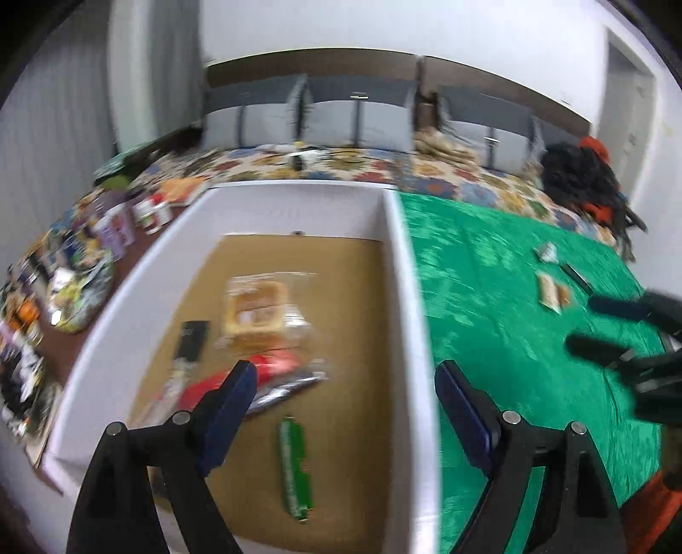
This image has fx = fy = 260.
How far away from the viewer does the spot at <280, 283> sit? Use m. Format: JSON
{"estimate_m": 0.289}
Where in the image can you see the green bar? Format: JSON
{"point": [295, 463]}
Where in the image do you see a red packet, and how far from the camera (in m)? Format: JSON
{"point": [273, 367], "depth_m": 0.249}
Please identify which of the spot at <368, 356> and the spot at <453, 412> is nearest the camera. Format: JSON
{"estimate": "spot at <453, 412>"}
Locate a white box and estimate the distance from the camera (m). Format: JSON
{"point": [401, 273], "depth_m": 0.244}
